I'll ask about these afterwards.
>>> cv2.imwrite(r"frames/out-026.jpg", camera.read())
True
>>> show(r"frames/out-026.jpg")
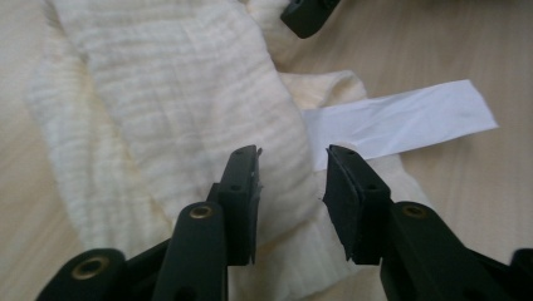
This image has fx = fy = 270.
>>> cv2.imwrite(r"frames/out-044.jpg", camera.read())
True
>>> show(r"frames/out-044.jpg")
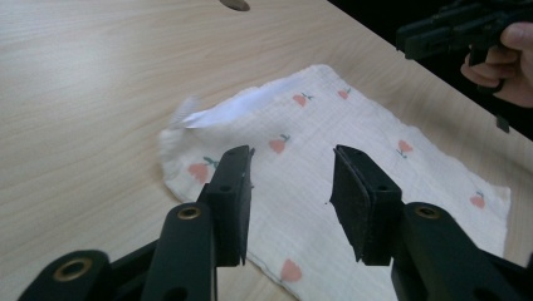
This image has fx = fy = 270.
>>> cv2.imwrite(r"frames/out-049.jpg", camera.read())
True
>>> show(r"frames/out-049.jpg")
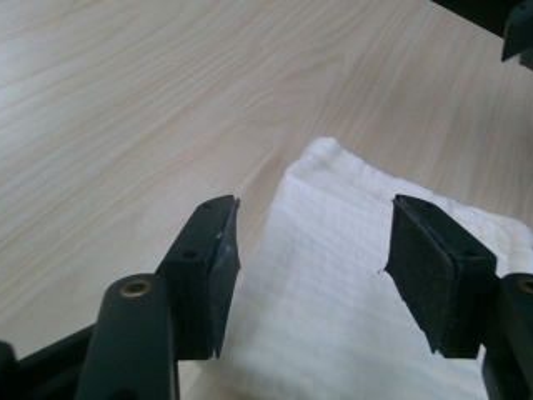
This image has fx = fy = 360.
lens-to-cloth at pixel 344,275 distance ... 6 in
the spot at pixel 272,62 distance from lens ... 11 in
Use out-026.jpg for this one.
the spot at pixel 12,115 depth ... 6 in
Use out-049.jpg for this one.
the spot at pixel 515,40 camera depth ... 7 in
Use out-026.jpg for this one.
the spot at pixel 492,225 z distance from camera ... 5 in
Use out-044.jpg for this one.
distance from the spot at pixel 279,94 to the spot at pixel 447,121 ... 11 in
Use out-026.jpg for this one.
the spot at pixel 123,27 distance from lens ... 5 in
